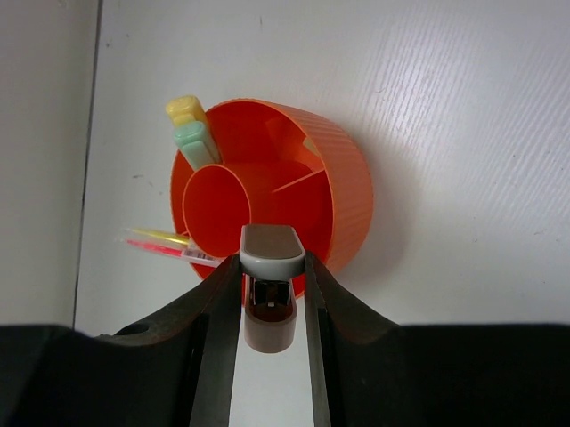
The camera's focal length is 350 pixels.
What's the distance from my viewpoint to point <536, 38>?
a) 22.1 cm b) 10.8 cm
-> a) 22.1 cm
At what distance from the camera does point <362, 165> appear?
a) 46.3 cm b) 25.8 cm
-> b) 25.8 cm
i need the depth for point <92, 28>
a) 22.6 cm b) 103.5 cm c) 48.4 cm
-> c) 48.4 cm
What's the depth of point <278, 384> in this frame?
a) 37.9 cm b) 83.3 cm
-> a) 37.9 cm
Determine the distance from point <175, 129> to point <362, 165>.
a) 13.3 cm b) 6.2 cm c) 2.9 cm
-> a) 13.3 cm
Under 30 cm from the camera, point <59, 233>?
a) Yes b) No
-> b) No
